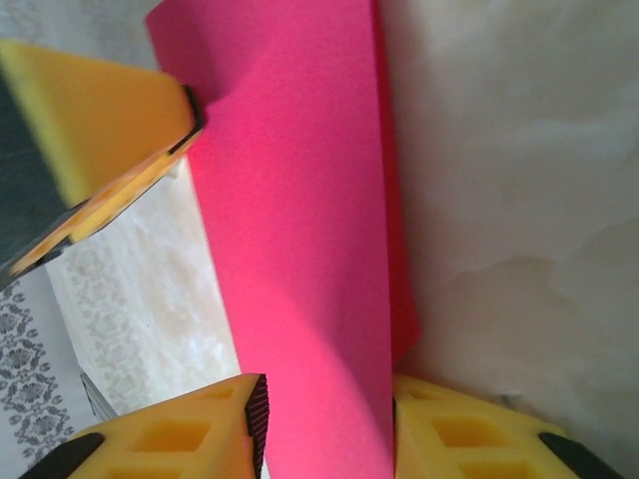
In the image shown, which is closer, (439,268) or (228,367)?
(439,268)

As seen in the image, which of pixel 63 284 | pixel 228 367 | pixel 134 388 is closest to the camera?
pixel 228 367

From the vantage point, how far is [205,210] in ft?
0.465

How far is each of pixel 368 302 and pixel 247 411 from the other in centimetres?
3.5

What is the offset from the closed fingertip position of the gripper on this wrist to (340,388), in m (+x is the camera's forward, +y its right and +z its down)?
(0.014, 0.005, 0.004)

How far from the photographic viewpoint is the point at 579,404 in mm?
66

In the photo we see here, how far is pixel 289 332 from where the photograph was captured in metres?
0.122

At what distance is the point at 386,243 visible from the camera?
3.23 inches

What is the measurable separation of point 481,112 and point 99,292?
356mm

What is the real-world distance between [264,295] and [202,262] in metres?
0.046

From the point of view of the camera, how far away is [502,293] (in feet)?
0.231

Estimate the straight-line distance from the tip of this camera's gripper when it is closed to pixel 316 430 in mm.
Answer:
41

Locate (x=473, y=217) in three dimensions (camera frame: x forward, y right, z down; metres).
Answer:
(0.070, 0.028, -0.005)

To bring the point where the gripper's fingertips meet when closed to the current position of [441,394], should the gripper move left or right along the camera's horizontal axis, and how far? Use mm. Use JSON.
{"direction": "right", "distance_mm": 23}

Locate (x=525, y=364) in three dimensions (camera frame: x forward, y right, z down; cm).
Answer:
(7.1, 3.8, 2.2)

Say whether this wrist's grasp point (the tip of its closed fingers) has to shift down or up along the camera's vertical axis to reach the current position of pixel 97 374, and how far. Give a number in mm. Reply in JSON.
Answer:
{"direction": "down", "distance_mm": 129}

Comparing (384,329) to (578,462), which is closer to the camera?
(578,462)

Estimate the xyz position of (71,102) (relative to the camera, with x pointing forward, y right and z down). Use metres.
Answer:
(0.084, -0.053, -0.030)

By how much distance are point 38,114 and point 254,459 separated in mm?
85

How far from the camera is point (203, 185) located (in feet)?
0.451

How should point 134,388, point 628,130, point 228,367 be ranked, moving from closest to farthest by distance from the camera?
point 628,130 → point 228,367 → point 134,388

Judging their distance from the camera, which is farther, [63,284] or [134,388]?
[63,284]

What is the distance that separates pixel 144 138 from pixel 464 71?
0.243ft

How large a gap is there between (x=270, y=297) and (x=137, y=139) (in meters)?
0.059

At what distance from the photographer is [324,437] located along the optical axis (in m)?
0.122

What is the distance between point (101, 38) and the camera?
0.568 ft

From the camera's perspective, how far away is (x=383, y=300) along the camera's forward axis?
0.283ft
